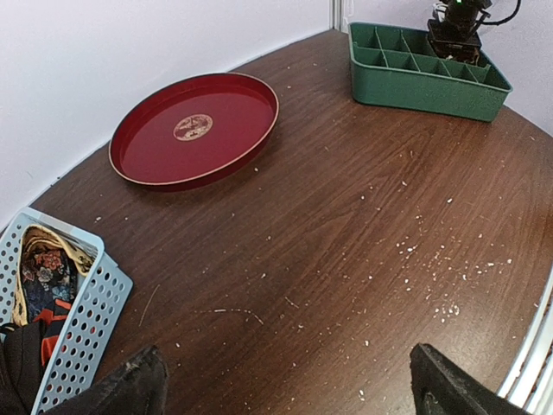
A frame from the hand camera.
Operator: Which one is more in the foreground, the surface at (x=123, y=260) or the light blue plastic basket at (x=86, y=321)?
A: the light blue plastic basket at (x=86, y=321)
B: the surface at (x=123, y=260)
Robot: A
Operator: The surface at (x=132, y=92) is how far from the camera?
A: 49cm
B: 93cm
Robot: A
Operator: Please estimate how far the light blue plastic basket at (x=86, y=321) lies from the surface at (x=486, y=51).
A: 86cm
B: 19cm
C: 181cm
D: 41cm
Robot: A
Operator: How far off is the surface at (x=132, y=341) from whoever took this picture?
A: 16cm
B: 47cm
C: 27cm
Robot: C
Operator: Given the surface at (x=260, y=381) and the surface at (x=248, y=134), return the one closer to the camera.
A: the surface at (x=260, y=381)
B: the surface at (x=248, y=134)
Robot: A
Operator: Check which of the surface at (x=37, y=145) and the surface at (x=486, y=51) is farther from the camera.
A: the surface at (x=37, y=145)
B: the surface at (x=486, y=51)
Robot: B
